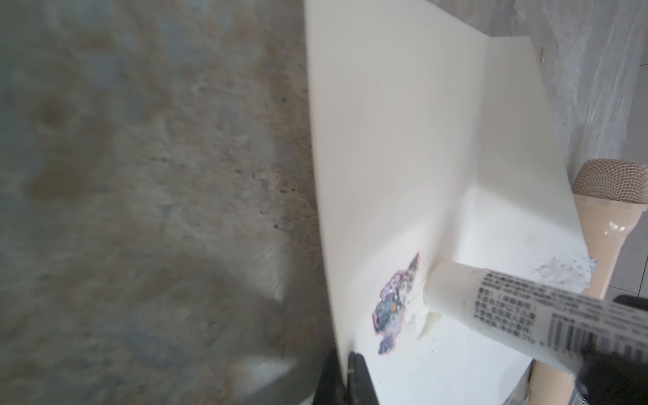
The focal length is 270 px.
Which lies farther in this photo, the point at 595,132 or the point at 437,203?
the point at 595,132

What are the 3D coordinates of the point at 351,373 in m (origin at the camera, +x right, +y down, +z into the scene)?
(0.008, 0.047, 0.079)

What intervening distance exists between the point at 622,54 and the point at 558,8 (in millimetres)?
200

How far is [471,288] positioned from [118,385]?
114mm

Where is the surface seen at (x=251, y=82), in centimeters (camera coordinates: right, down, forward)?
(-1.7, -2.7, 6.6)

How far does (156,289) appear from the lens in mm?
62

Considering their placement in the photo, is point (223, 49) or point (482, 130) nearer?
point (223, 49)

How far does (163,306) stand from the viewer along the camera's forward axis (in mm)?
63

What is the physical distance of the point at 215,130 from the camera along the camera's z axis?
0.063 metres

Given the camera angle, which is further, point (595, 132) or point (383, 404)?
point (595, 132)

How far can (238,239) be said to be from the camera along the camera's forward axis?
0.070 m

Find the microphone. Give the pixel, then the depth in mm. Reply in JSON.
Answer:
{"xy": [610, 192], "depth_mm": 201}

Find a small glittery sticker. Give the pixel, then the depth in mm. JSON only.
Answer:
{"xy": [394, 310], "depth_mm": 110}

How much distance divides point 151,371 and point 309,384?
50mm

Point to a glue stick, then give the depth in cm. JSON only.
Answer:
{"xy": [509, 310], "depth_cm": 9.5}

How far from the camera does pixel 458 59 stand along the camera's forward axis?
0.353ft

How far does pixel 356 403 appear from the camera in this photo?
67 millimetres

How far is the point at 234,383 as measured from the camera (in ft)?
0.249

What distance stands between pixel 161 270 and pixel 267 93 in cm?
4.5

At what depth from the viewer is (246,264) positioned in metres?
0.073
